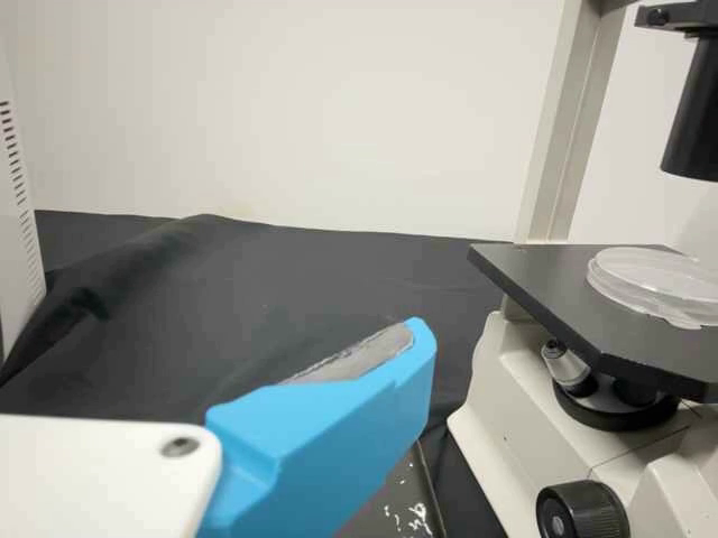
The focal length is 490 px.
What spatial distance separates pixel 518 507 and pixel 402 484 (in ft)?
0.537

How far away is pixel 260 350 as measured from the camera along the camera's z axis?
1.832ft

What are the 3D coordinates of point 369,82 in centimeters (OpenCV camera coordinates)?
(1.9, -35.1, 92.7)

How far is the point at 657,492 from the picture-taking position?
250 millimetres

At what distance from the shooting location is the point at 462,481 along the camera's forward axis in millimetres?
399

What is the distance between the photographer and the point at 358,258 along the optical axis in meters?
0.865

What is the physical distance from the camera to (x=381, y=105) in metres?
0.943

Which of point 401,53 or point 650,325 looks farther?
point 401,53

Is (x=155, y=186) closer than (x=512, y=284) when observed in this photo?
No

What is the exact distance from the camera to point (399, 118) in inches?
37.37

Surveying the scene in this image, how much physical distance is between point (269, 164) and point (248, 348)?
52.8cm

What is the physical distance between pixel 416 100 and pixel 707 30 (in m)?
0.714

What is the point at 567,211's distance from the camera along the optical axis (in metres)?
0.429

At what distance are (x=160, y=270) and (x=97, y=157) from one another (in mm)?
432

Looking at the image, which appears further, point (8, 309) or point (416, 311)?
point (416, 311)

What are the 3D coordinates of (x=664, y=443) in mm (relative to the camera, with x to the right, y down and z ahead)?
(182, 105, 295)

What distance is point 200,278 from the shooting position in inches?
28.88

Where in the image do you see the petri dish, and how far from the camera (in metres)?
(656,279), 0.298 metres
